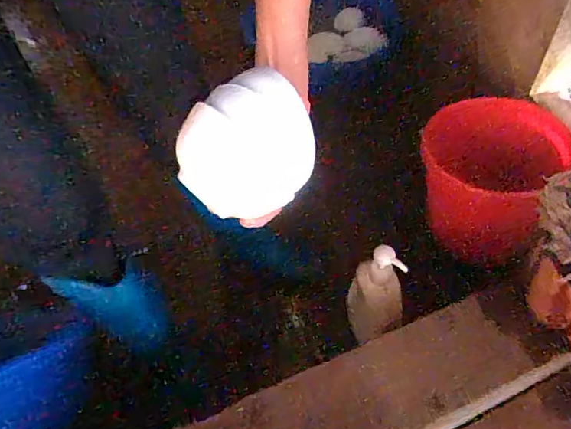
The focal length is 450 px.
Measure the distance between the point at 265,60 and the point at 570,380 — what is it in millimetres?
493

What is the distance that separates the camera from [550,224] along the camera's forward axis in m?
0.483

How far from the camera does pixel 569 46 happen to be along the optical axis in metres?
0.787

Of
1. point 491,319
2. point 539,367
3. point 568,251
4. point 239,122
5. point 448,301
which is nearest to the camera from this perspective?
point 239,122

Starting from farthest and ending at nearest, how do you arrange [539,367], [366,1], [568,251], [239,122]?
[366,1] > [539,367] > [568,251] > [239,122]

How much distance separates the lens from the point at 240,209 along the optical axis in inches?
16.25

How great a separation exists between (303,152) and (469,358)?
392mm

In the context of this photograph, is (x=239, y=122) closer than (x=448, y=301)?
Yes

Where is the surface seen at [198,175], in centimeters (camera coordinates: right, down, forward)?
(-7.1, -3.2, 40.5)

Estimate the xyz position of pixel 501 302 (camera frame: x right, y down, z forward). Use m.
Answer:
(0.278, 0.114, 0.544)

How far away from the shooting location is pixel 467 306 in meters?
0.589

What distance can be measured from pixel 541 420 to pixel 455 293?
0.193 m

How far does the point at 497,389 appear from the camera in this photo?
0.546 metres

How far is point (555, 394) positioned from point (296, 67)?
48.1 cm

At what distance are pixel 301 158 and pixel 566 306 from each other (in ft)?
1.118

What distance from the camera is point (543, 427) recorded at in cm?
51.0

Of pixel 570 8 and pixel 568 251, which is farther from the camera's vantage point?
pixel 570 8

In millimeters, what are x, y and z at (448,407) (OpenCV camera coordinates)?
(224, 269, 590)

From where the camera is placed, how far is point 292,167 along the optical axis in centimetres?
39.3

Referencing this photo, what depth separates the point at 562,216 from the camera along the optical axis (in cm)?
48.1

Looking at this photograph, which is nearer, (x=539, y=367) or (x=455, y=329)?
(x=539, y=367)

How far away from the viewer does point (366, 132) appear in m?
0.728
